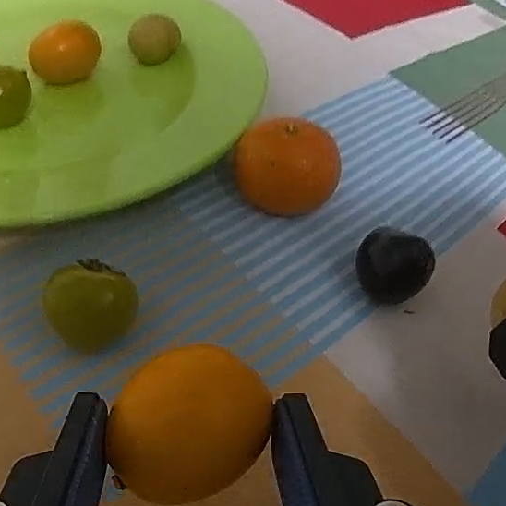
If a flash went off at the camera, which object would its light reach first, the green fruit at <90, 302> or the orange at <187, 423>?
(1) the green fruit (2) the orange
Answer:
(2) the orange
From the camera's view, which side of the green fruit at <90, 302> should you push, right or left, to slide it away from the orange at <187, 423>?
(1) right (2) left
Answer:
(1) right
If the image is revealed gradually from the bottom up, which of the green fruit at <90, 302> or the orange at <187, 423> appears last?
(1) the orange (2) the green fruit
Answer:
(2) the green fruit
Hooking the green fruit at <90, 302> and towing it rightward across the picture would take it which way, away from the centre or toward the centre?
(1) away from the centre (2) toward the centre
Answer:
(2) toward the centre
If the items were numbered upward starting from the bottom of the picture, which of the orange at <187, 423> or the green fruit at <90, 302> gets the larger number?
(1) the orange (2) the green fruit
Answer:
(2) the green fruit
